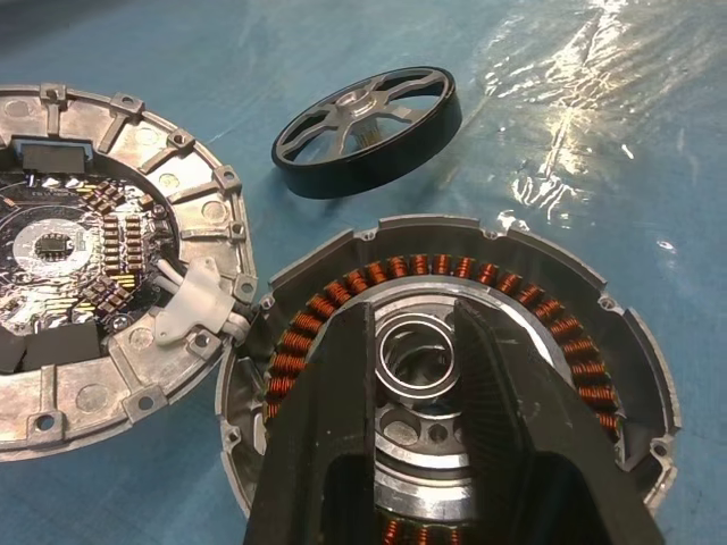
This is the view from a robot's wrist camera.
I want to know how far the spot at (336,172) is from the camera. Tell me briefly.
Roughly 16.4 cm from the viewpoint.
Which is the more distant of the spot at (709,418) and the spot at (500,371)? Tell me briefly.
The more distant is the spot at (709,418).
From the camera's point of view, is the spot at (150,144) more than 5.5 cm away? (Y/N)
Y
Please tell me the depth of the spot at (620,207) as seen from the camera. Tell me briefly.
I'd say 17.0 cm.
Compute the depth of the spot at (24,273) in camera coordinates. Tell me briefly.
I'd estimate 9.6 cm.
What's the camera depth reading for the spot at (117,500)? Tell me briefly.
Somewhere near 11.3 cm.
